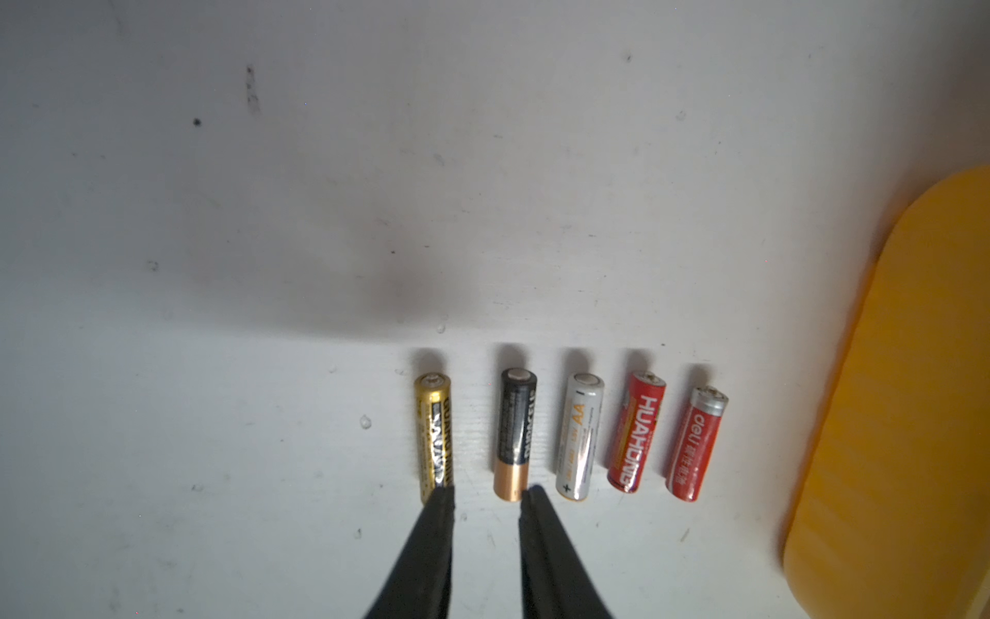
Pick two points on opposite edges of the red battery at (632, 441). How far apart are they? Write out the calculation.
Actual span ≈ 4.9 cm
Edges: (620, 490), (650, 372)
Span in the image = √((650 − 620)² + (490 − 372)²) = 122 px
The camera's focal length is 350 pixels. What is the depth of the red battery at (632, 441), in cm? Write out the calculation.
Depth = focal length × actual span ÷ span in the image = 350 × 4.9 ÷ 122 = 14.1 cm
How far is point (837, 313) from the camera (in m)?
0.161
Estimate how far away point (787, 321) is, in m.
0.157
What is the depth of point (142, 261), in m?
0.108
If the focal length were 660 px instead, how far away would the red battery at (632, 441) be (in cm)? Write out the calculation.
Depth = focal length × actual span ÷ span in the image = 660 × 4.9 ÷ 122 = 26.5 cm
